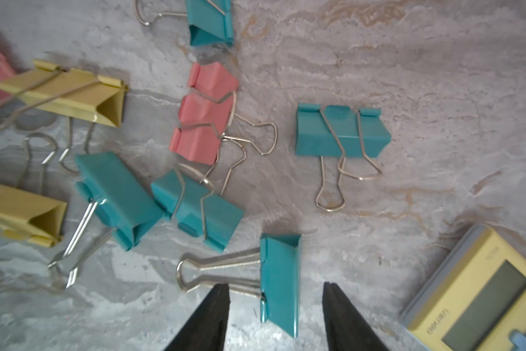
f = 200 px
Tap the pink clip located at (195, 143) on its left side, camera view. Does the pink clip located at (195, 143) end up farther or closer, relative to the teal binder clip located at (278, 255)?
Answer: closer
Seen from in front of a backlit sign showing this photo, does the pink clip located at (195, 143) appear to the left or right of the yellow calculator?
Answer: left
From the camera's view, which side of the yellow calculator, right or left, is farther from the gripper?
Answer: right
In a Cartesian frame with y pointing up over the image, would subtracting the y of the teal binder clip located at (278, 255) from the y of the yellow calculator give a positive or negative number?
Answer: negative
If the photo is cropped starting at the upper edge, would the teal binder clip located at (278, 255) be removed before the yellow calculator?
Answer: yes
